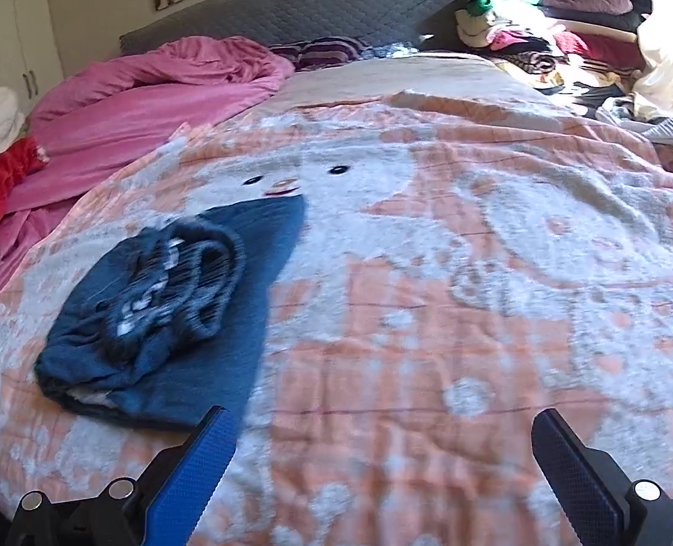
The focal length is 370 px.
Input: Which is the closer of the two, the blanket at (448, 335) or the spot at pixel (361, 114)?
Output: The blanket at (448, 335)
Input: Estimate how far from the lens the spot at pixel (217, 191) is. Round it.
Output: About 18 in
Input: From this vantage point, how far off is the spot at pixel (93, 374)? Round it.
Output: About 7 in
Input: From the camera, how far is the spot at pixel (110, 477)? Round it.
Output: About 7 in
